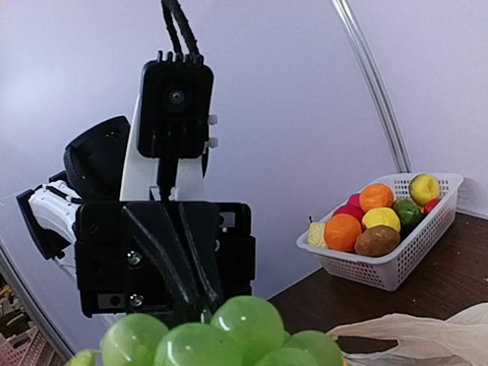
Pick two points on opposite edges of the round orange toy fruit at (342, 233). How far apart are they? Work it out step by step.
Actual size ≈ 6.9 cm
Opposite edges: (339, 250), (346, 215)
Size in pixels = √((346 - 339)² + (250 - 215)²) = 36 px
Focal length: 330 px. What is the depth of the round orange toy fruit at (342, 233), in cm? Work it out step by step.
Depth = focal length × actual size / size in pixels = 330 × 6.9 / 36 = 63.2 cm
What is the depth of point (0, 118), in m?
0.549
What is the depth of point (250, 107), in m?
0.727
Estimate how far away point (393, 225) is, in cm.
58.4
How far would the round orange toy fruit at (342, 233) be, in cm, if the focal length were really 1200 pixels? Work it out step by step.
Depth = focal length × actual size / size in pixels = 1200 × 6.9 / 36 = 230.0 cm
